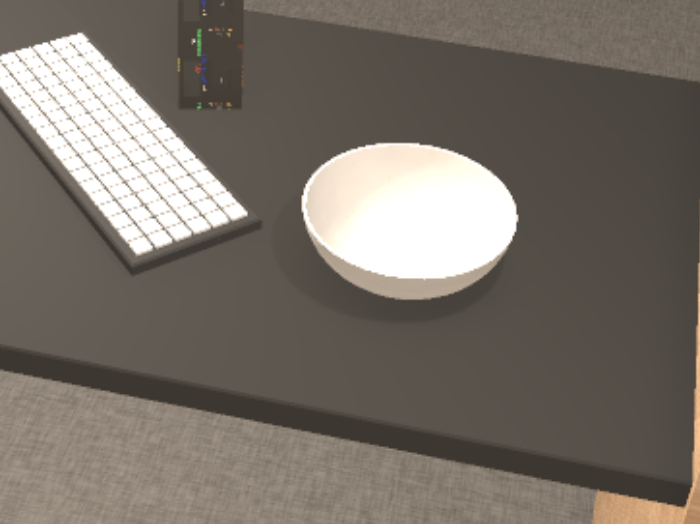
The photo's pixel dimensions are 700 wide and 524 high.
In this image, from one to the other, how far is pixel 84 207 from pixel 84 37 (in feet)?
0.90

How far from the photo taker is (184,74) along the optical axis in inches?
56.08

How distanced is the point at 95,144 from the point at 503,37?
1.63 m

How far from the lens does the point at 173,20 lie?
1576 mm

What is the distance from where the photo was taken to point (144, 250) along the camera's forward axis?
1.26 metres

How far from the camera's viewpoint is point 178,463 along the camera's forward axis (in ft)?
6.58

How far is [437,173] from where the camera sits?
1.33 m

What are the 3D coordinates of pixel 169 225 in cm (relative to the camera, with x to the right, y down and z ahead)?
(-15.9, -3.2, 129.1)

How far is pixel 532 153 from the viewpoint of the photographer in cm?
143.3

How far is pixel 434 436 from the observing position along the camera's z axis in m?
1.15

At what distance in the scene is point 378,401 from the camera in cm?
117.1

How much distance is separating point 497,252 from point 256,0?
1.80 m

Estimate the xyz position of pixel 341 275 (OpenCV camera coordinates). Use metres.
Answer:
(-0.007, 0.011, 1.238)

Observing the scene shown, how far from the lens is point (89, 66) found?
1470 mm

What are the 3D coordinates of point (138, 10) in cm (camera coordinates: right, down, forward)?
(-23.0, -27.3, 158.7)

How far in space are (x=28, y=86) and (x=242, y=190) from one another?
254mm
